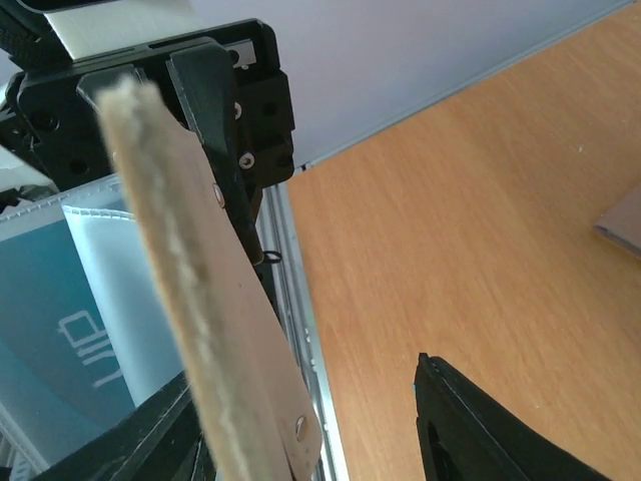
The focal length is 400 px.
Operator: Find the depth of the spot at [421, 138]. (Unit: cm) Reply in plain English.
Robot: The range from the camera to the spot at [421, 138] is 60.8 cm.
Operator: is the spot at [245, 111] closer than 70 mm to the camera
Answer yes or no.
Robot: no
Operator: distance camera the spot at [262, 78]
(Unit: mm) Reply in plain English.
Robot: The camera is separated from the spot at [262, 78] by 165 mm.
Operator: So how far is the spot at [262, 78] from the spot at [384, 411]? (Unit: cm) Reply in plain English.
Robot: The estimated distance from the spot at [384, 411] to the spot at [262, 78] is 37.5 cm.
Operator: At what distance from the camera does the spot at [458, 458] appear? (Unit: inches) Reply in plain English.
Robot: The estimated depth of the spot at [458, 458] from the camera is 2.9 in.
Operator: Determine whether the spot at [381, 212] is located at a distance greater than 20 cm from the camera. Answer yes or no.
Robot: yes
